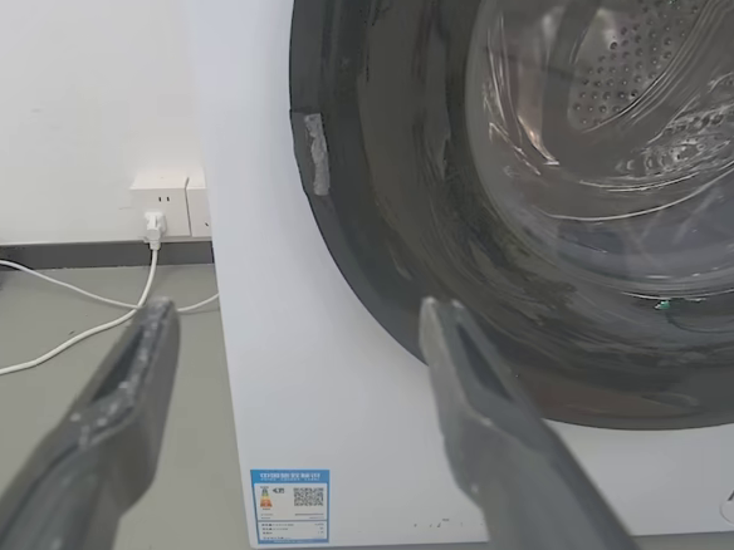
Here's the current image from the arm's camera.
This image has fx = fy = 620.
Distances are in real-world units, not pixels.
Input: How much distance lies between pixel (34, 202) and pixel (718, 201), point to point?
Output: 1030 millimeters or so.
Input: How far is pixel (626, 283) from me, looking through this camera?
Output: About 431 millimeters from the camera.
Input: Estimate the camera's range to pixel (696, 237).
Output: It's roughly 446 millimeters from the lens.
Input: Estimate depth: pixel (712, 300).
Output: 431 millimeters.
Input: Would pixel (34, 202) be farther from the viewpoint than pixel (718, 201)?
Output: yes
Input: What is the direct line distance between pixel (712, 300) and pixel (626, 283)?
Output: My estimate is 58 millimeters.
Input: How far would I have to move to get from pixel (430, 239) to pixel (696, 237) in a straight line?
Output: I'd say 200 millimeters.
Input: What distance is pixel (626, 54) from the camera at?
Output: I'd estimate 404 millimeters.
